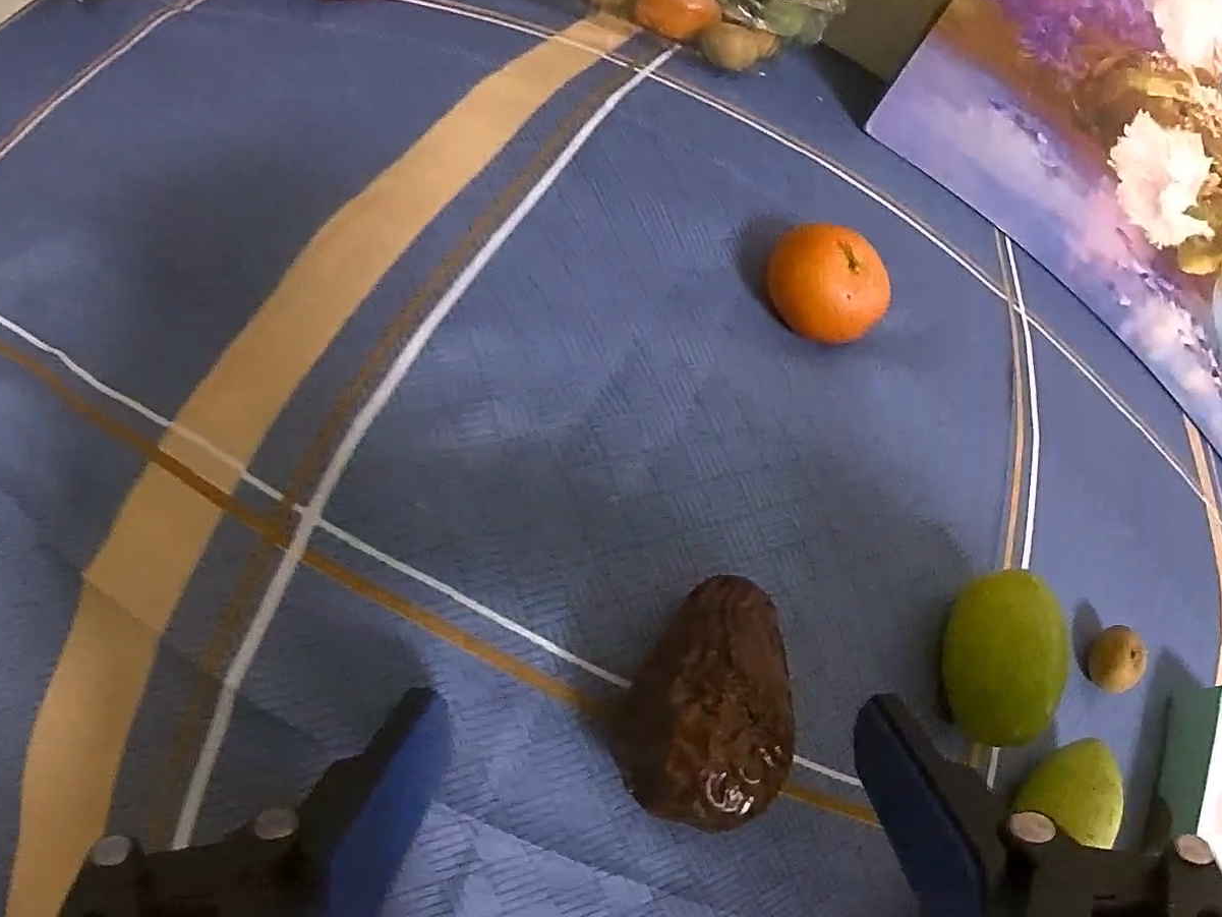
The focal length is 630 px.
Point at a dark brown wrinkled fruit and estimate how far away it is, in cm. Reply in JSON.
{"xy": [711, 703], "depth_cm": 11.4}
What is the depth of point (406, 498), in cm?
13.2
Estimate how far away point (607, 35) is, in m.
0.221
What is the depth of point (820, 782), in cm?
14.3
